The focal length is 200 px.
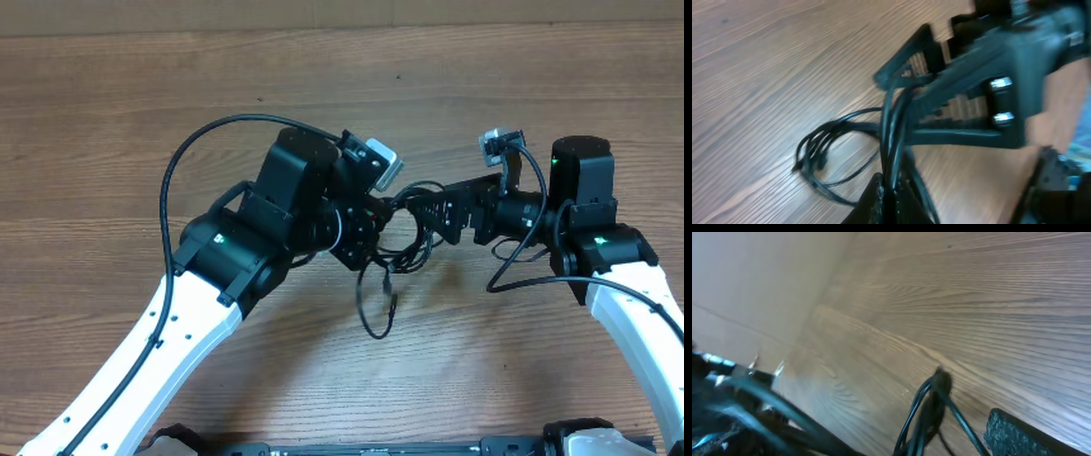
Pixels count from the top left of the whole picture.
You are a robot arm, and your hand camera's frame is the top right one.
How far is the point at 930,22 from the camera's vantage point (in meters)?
0.52

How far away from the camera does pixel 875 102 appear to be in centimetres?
39.1

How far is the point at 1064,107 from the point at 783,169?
686 millimetres

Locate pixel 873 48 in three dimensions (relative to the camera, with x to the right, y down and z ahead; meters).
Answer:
(-0.041, -0.137, 0.437)

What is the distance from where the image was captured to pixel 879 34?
0.46 m

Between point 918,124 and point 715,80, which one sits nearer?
point 918,124

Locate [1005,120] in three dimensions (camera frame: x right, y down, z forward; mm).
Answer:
(62, 5, 111)

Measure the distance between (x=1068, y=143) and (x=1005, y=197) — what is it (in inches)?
10.14

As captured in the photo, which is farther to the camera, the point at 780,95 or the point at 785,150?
the point at 780,95

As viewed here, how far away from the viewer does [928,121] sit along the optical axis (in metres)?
0.12

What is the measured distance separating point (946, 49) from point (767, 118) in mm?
292

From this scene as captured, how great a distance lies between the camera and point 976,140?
4.66 inches

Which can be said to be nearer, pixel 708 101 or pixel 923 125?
pixel 923 125

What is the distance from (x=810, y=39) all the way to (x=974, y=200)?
0.44 meters

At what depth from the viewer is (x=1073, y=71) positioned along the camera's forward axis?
2.049 ft

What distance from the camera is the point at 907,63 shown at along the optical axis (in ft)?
0.67

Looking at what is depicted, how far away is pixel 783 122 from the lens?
1.080 feet

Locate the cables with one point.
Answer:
(893,134)
